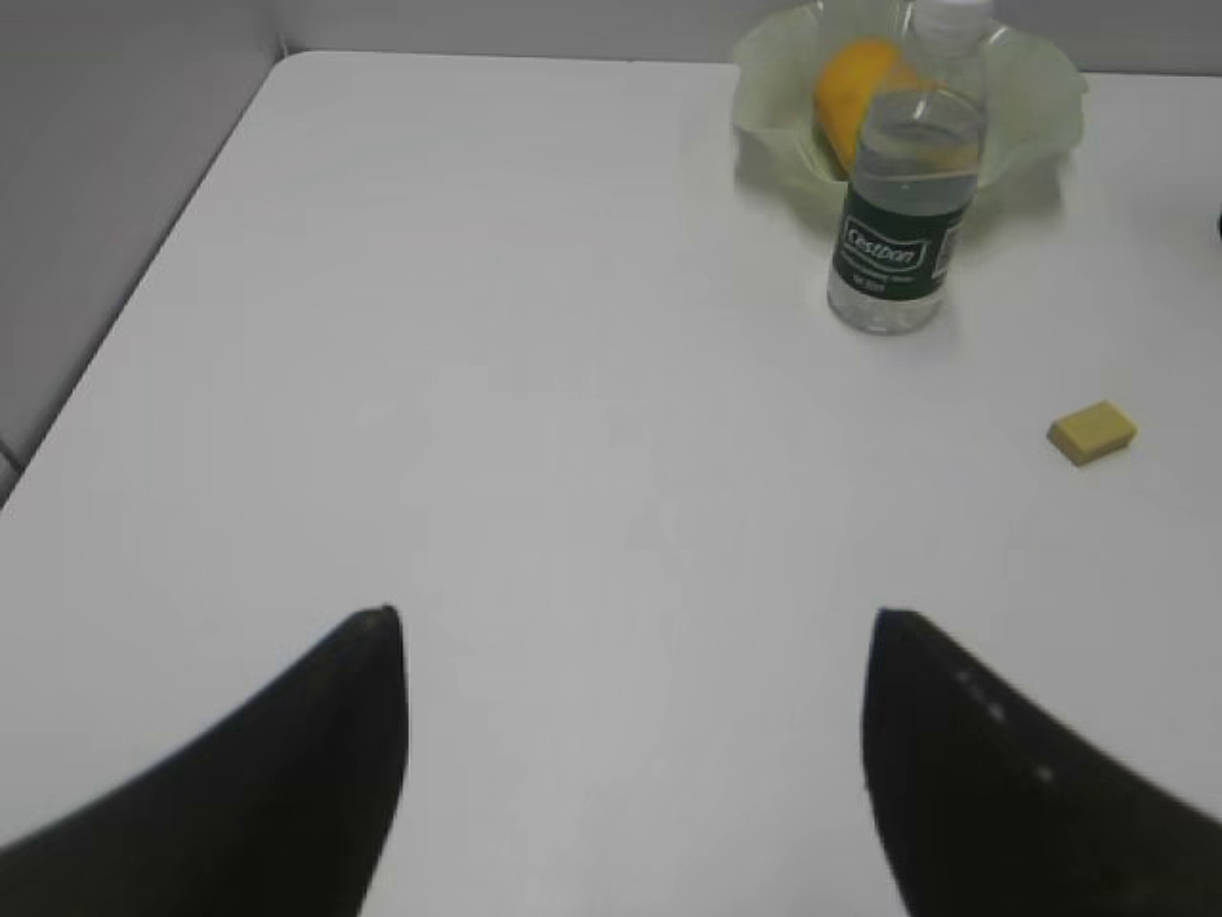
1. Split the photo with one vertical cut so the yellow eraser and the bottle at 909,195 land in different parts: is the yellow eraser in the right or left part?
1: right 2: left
1
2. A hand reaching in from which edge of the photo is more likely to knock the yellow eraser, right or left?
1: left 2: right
2
